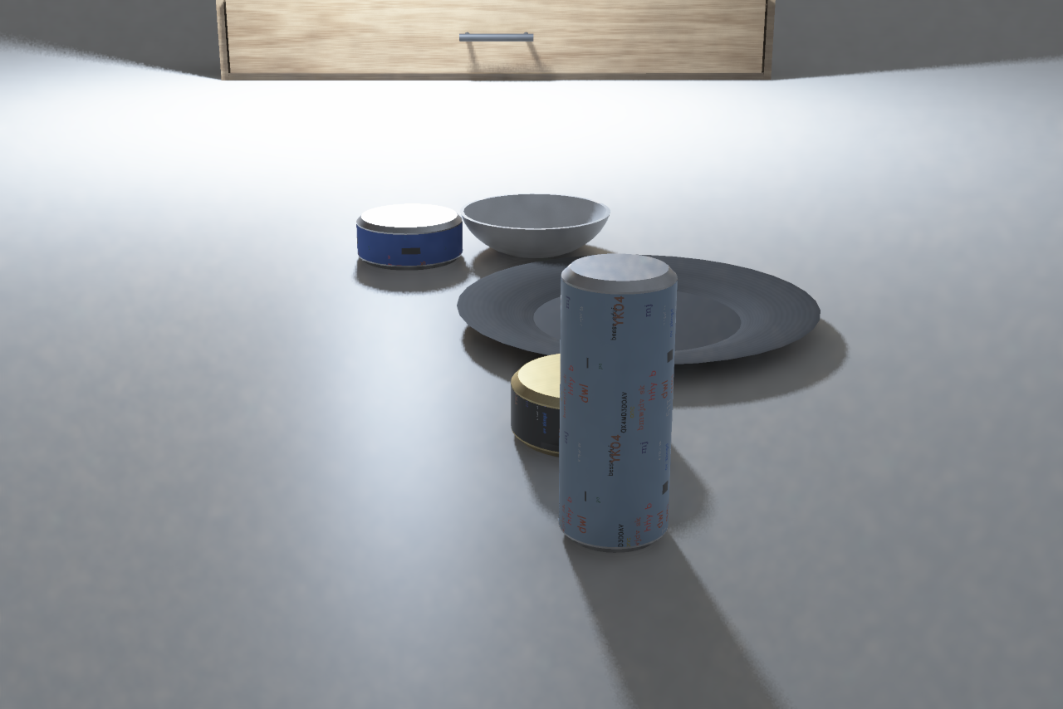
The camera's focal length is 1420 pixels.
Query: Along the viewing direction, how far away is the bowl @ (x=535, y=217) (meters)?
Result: ~1.22 metres
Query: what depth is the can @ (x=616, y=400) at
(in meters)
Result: ~0.64 metres
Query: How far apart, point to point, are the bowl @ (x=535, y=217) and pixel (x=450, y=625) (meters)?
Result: ~0.65 metres
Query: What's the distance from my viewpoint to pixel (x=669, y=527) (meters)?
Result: ~0.70 metres
